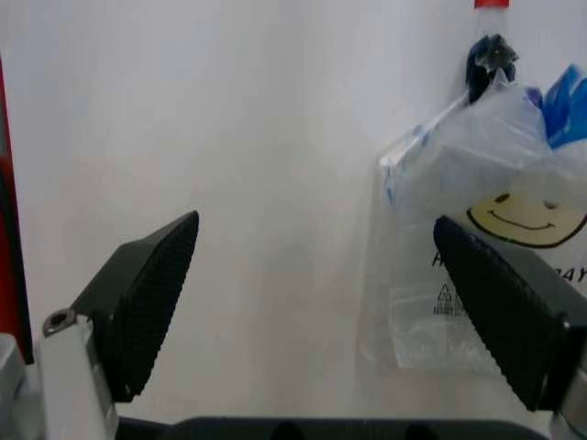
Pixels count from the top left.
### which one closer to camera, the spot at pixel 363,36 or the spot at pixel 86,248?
the spot at pixel 363,36

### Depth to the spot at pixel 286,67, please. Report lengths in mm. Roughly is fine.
475 mm

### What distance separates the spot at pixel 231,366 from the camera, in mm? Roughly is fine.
573 mm

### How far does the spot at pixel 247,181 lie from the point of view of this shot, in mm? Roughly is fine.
509 mm

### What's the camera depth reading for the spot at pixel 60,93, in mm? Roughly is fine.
501 mm

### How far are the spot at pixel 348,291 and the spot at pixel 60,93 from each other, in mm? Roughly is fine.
557 mm

